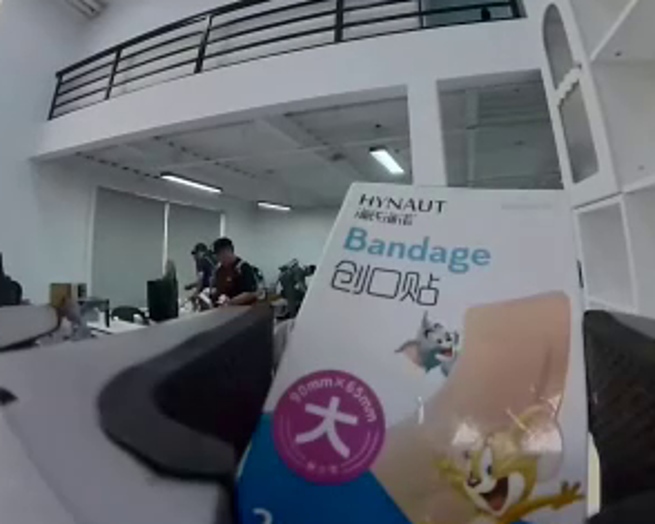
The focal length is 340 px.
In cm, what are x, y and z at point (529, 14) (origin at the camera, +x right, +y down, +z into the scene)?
(131.2, -163.7, 157.3)

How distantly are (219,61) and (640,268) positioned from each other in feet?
11.56

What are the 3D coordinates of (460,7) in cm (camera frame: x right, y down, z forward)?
(96.0, -196.5, 198.4)

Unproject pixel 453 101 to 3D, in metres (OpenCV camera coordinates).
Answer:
(1.043, -1.350, 2.507)

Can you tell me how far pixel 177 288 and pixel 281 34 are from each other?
4.67 metres

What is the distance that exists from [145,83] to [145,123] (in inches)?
29.18

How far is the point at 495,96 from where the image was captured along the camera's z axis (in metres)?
2.33

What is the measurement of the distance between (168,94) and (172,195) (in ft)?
12.63

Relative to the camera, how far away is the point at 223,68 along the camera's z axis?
2.63 meters

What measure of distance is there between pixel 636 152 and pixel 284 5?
125.98 inches

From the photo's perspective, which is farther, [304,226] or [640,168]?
[304,226]

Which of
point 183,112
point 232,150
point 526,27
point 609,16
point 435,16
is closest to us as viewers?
point 609,16

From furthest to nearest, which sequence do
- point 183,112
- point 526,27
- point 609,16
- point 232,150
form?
point 232,150 > point 183,112 > point 526,27 > point 609,16

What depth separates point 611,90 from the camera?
0.48 metres

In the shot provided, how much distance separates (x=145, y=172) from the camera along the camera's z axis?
19.363 ft

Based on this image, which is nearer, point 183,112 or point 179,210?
point 183,112

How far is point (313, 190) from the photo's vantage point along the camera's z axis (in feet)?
17.65

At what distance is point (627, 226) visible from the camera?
1.661ft

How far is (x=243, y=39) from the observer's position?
2795 millimetres

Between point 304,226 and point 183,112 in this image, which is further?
point 304,226

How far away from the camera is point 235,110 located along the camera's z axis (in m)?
2.59

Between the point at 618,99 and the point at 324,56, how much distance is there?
88.21 inches

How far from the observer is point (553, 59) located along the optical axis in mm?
679
